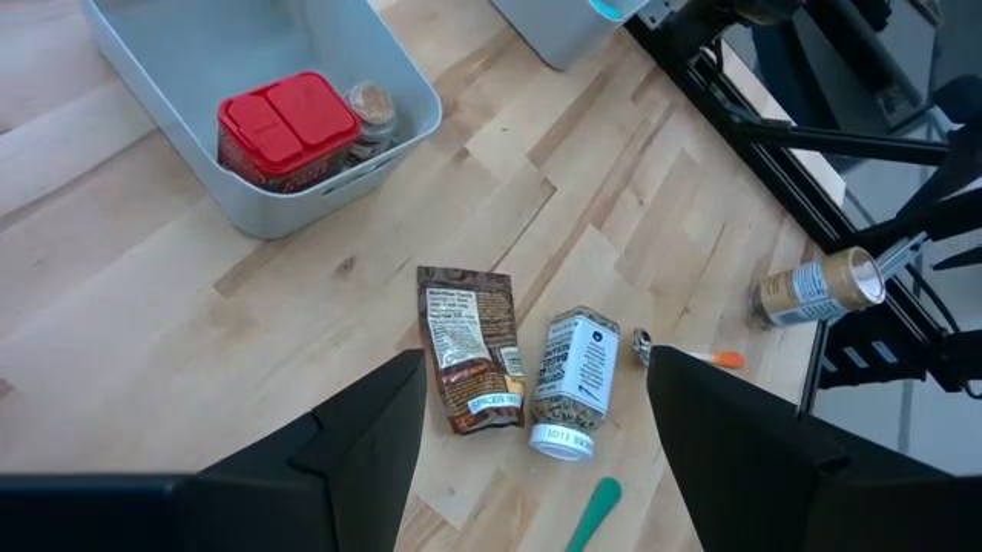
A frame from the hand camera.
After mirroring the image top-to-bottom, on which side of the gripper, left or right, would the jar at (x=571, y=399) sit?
right
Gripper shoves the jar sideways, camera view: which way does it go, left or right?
right
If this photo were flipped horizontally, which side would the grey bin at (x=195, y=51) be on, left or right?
right
